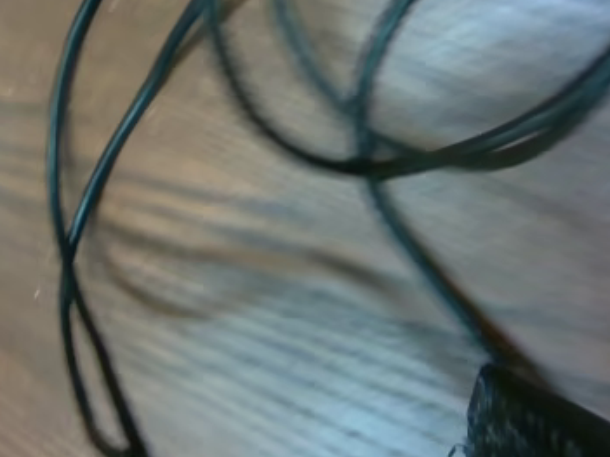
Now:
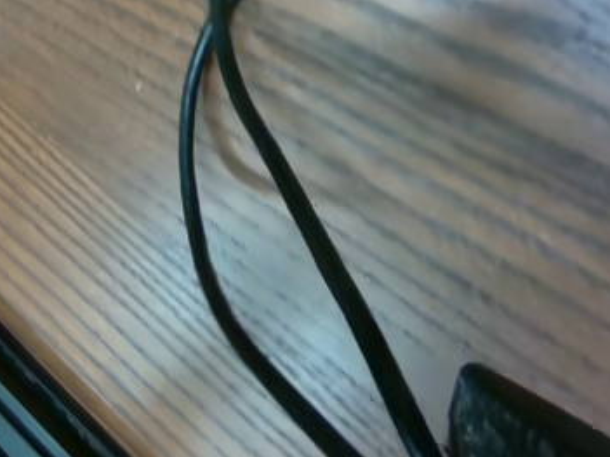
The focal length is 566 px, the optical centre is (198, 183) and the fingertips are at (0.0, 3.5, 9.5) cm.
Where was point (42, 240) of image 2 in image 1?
[3, 428]
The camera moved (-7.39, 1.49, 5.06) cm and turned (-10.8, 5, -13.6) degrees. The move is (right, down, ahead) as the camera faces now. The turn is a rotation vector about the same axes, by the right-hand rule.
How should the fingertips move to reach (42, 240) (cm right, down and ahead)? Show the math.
Same point in image 1: (3, 428)
Lens distortion: small
Corrected for the turn = (3, 428) rotated by (10.8, -5, 13.6) degrees = (-81, 261)
Disparity in x = -81 - 42 = -123 px
Pixels from centre = -81 - 198 = -279 px
Depth = (focal length · move right - pixels from centre · move ahead) / disparity = (566 · (-7.39) - (-279) · 5.06) / (-123) = (-4182.74 - (-1411.74)) / (-123) = -2771 / (-123) = 22.5 cm
Right of the camera = (x - centre x) · depth / focal length = (42 - 198) · 22.5 / 566 = -6.2 cm
Down from the camera = (y - centre y) · depth / focal length = (240 - 183) · 22.5 / 566 = 2.3 cm
From the fingertips = (right, down, depth) - fingertips = (-6.2, 2.3, 22.5) - (0.0, 3.5, 9.5) = (-6.2, -1.2, 13.0) cm
Between the fingers? no
